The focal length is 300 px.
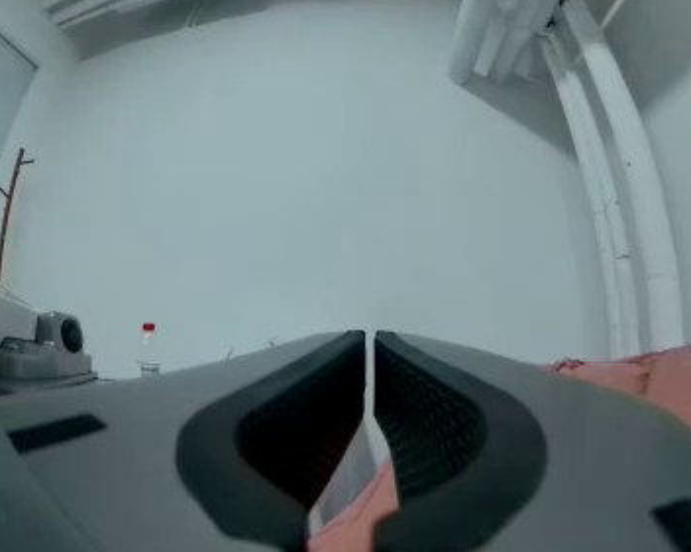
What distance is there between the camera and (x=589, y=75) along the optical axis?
64.1 centimetres

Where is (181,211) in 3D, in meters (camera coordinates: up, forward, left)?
(0.254, 1.231, 0.735)

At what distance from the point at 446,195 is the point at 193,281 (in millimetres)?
1079

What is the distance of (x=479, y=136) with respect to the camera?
42.57 inches

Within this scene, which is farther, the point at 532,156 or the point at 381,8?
the point at 381,8

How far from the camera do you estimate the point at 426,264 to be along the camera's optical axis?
1.078m

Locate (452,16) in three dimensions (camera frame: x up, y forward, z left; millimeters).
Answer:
(1380, 1137, -578)

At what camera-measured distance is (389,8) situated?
1193 mm

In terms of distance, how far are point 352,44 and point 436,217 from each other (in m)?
1.008

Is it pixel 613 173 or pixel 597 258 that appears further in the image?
pixel 597 258

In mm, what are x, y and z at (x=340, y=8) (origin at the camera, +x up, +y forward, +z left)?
(1483, 1235, 62)

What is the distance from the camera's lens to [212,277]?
117.8 cm

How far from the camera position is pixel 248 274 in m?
1.159

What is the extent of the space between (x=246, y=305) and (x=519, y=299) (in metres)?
1.019

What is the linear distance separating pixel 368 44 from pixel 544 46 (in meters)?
0.865

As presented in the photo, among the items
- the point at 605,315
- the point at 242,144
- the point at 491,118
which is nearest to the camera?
the point at 605,315

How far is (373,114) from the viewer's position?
3.773 feet

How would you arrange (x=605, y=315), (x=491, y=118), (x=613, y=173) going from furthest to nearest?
(x=491, y=118) > (x=605, y=315) > (x=613, y=173)

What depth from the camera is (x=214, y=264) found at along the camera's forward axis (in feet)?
3.876

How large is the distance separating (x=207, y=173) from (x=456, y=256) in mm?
1122

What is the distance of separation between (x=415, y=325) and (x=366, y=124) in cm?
84.1

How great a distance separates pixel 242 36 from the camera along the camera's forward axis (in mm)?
1306
